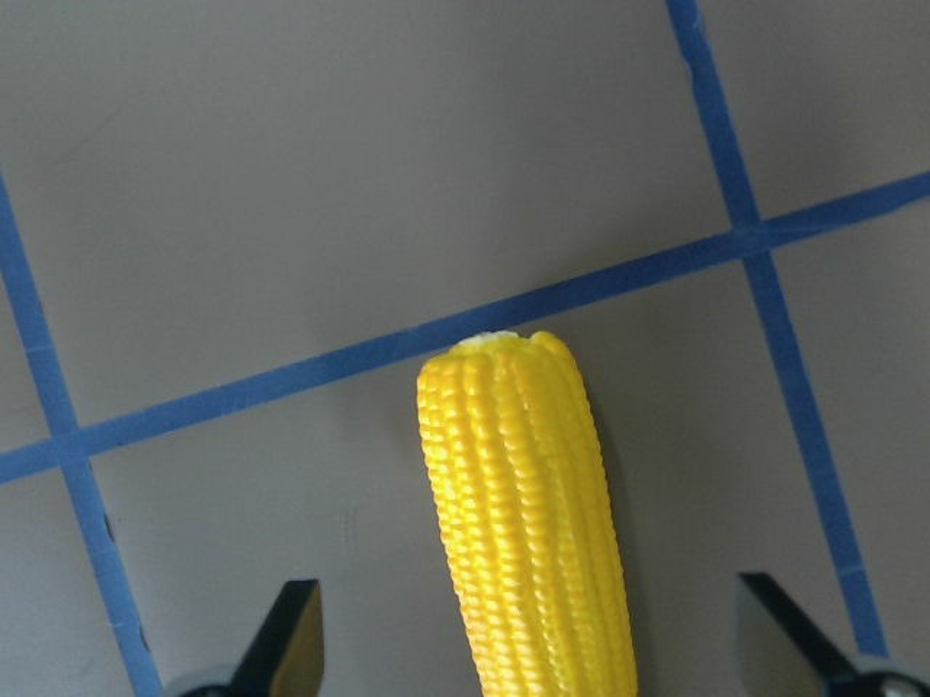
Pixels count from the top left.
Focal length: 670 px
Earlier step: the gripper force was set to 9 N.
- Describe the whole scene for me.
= A grey surface is divided by blue lines that cross to form a tilted grid. A yellow ear of corn lies in the lower middle, with its far end close to one of the lines and its near end cut off by the bottom of the frame. Two blurry dark gripper fingers show at the bottom, one on each side of the corn.
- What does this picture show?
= A yellow ear of corn lies on a grey surface marked with a grid of blue lines, with dark gripper fingers at the bottom edge.
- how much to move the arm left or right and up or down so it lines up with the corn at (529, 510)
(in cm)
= 0.4 to the right, 1.1 up
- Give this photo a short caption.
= Yellow corn on a blue-lined grid
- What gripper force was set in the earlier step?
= 9 N
